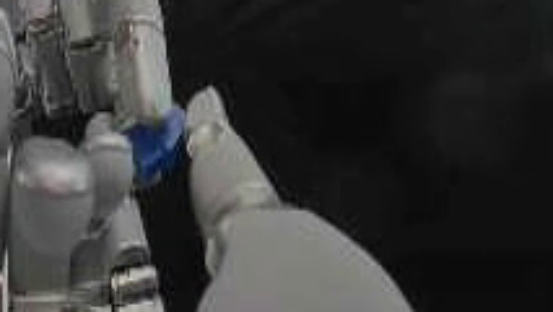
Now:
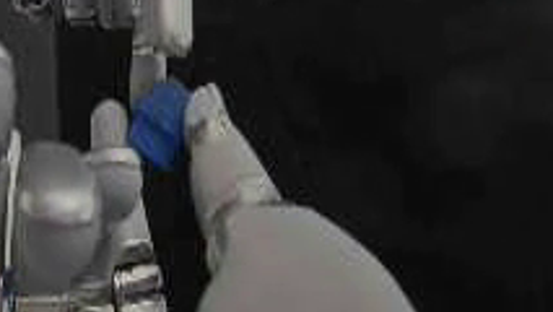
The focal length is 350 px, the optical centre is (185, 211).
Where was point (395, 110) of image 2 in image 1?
[374, 114]
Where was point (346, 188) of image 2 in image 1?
[335, 203]
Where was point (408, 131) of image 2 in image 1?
[390, 132]
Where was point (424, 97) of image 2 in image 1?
[401, 95]
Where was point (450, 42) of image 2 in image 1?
[419, 34]
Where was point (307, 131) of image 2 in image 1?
[290, 154]
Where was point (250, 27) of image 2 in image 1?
[222, 61]
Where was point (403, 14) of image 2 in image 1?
[370, 17]
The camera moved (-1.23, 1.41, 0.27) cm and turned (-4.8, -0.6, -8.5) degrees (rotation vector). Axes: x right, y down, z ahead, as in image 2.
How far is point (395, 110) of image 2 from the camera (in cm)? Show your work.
Match in image 1: (374, 114)
Lens distortion: too large to triangulate
Depth by eye ~ 73.3 cm
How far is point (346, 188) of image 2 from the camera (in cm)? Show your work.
Match in image 1: (335, 203)
Lens distortion: too large to triangulate
Depth by eye ~ 70.7 cm
